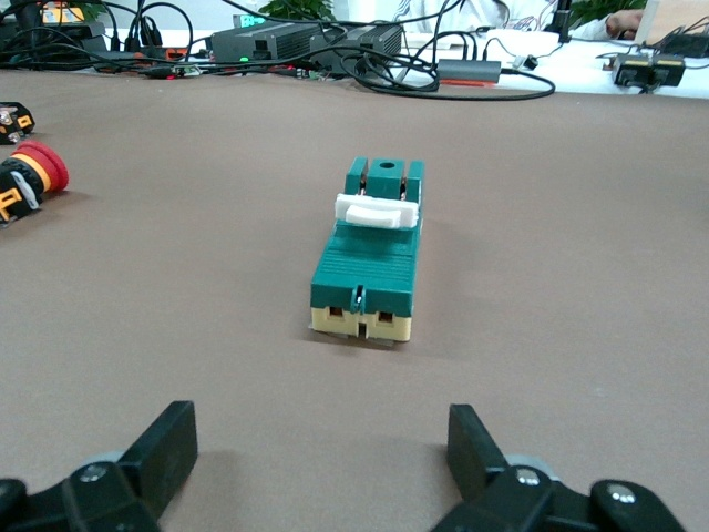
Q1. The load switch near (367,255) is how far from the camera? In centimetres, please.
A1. 19.8 centimetres.

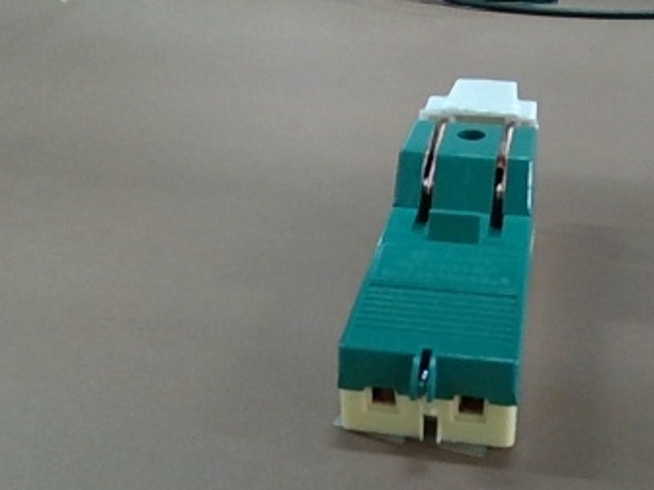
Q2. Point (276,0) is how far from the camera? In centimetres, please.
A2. 62.5 centimetres.

